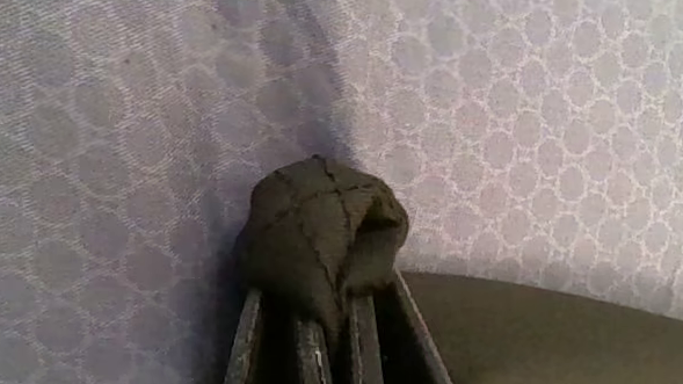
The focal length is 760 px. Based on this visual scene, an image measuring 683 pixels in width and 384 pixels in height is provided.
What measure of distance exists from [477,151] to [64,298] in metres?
0.075

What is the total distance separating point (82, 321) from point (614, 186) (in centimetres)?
10.6

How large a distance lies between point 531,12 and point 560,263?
0.154ft

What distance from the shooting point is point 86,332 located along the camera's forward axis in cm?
10.4

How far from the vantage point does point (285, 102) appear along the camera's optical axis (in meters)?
0.118

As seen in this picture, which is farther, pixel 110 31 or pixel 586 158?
pixel 586 158

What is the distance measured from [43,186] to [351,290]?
46 mm

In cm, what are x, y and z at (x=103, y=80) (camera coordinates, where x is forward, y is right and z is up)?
(10.5, -3.3, 1.5)

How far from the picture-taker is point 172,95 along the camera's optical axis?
10.9 centimetres

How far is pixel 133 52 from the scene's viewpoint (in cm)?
10.7

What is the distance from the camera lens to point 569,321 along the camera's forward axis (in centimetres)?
14.9

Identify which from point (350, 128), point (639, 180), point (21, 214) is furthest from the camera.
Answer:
point (639, 180)

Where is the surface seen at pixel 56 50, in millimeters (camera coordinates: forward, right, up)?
(101, -39, 19)

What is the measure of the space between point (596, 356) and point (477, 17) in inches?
2.68

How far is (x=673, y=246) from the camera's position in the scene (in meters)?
0.165

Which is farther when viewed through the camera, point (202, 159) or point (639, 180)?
point (639, 180)

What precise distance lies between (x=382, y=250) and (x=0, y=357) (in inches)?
2.24

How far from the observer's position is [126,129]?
0.106 m

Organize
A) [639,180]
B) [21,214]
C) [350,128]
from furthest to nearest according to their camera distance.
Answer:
[639,180] → [350,128] → [21,214]

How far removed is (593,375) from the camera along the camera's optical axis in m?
0.148

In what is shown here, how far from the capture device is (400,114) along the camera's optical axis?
0.425 ft

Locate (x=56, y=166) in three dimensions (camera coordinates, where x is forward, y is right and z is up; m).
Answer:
(0.102, -0.039, 0.004)

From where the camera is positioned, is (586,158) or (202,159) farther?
(586,158)
